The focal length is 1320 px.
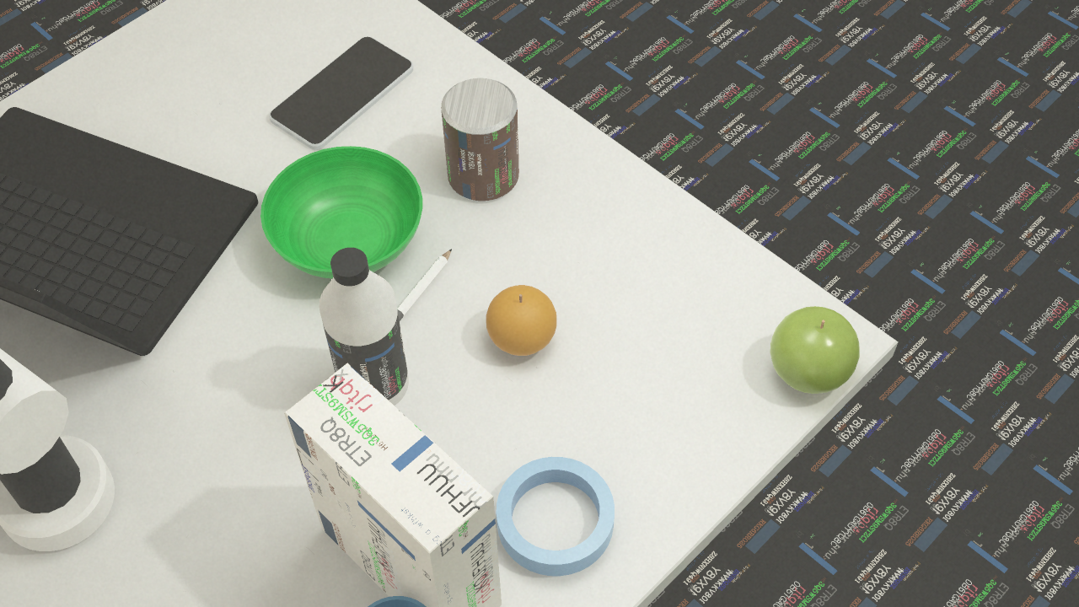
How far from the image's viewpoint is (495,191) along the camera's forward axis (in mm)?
1343

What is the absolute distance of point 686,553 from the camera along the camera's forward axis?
1135 millimetres

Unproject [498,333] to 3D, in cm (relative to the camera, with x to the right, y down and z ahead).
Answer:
(-3.7, 2.7, 121.3)

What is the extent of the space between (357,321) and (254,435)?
0.181 m

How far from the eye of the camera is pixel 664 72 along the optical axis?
2575 millimetres

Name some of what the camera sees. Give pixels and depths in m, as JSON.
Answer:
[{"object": "laptop", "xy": [105, 230], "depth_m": 1.323}]

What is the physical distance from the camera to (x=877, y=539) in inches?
79.20

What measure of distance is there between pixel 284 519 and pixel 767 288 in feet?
1.666

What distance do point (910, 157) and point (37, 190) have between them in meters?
1.630

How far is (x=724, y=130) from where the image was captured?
248.7 cm

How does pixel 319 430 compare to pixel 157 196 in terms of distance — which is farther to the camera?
pixel 157 196

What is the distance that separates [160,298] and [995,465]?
4.508 ft

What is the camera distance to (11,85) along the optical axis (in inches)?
100.96

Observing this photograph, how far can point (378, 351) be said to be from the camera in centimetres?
113.8

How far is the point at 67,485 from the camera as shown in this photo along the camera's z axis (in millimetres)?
1114

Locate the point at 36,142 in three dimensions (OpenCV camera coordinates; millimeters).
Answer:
(-528, -169, 1391)

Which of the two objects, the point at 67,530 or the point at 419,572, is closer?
the point at 419,572

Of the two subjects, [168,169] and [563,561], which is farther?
[168,169]
